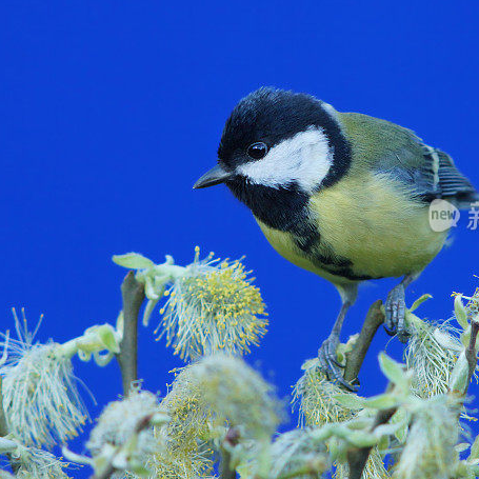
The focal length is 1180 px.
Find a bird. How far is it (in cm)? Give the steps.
Position in the image: (339, 195)
Opposite edges: (232, 113), (427, 261)
Apparent size = sqrt((427 - 232)^2 + (261 - 113)^2) = 245 px
Actual size ≈ 6.0 cm
Distance from the camera = focal length * actual size / apparent size = 1180 * 6.0 / 245 = 28.9 cm
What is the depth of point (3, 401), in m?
0.196
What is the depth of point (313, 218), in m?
0.285
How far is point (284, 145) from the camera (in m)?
0.277
